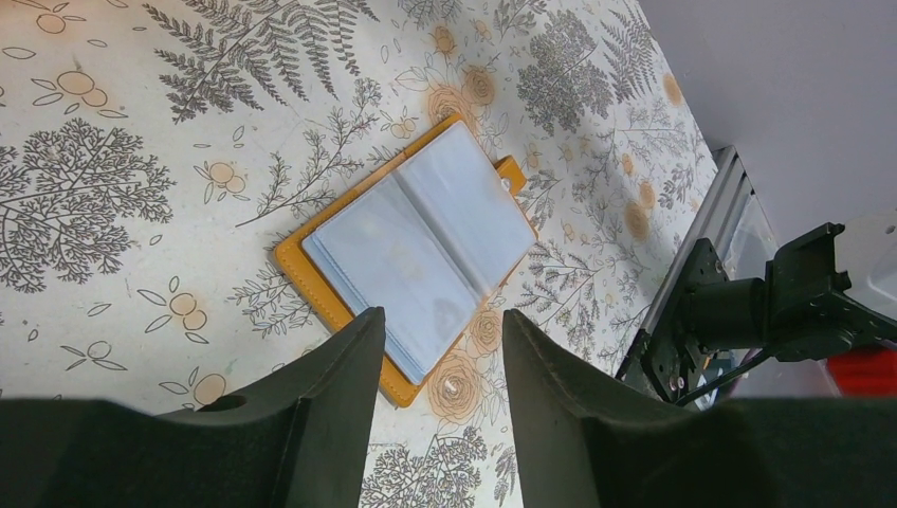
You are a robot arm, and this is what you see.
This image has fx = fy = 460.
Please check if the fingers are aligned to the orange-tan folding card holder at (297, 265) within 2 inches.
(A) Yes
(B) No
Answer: (B)
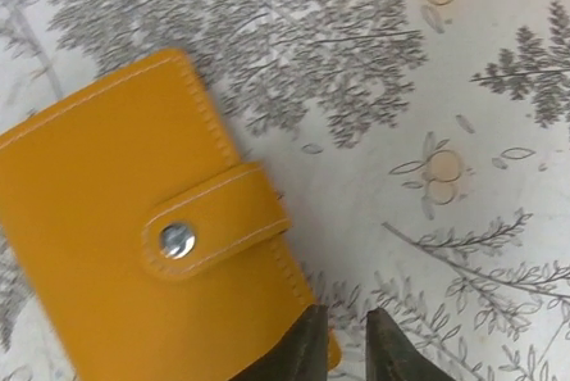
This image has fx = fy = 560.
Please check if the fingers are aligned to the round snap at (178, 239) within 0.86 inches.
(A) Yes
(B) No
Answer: (B)
